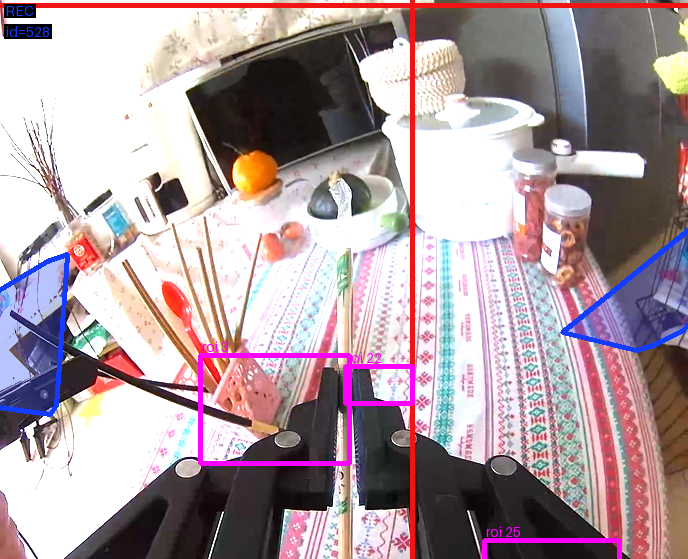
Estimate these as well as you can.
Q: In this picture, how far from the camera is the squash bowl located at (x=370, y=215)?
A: 47.6cm.
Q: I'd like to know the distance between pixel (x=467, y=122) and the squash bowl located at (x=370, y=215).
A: 20.5cm.
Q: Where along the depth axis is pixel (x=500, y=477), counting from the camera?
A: 6.2cm.
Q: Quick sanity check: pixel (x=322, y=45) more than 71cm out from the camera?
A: No.
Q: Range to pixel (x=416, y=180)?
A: 43.5cm.
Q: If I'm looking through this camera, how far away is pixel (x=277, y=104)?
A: 55.7cm.
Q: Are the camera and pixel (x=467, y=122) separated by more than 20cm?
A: Yes.
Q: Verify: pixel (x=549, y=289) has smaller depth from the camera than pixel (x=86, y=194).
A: Yes.
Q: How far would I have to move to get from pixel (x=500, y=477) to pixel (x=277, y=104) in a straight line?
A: 67.3cm.
